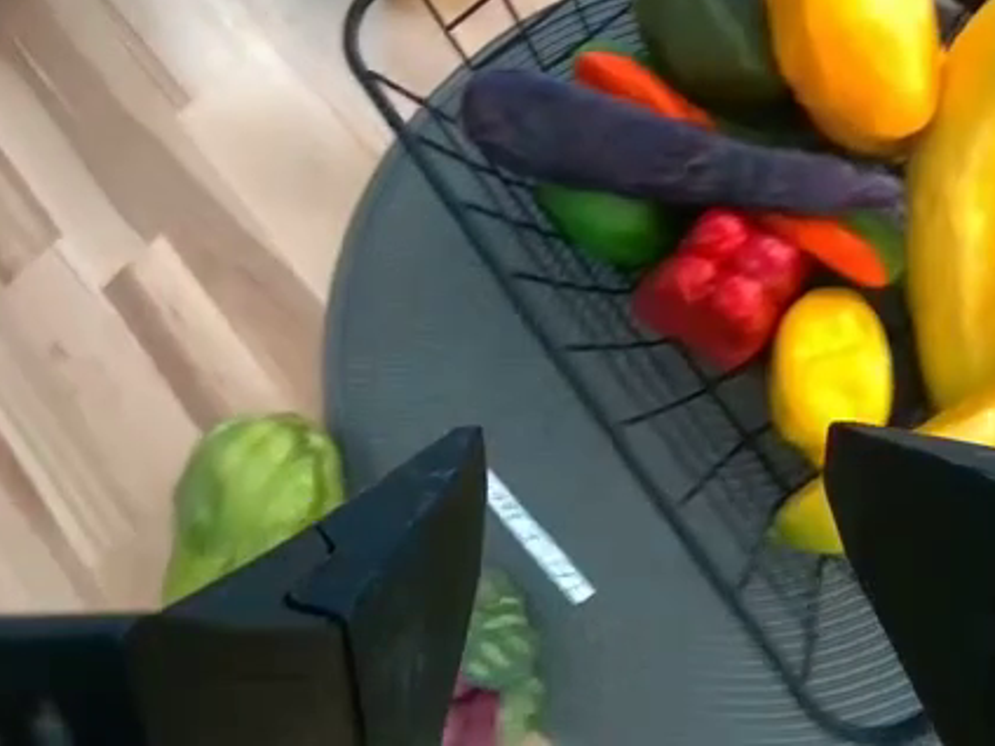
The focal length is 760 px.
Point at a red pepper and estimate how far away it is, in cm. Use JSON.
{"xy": [716, 289], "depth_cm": 27.8}
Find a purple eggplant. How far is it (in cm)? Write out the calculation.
Pixel: (669, 146)
Endpoints: (461, 104), (842, 214)
Size in the image = √((842 - 461)² + (214 - 104)²) = 397 px
Physical size ≈ 14.5 cm
Distance = focal length · physical size / size in the image = 760 · 14.5 / 397 = 27.8 cm
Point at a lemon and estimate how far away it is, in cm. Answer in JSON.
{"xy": [834, 360], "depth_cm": 29.2}
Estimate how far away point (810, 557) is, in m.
0.33
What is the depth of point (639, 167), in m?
0.27
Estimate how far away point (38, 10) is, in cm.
42.3
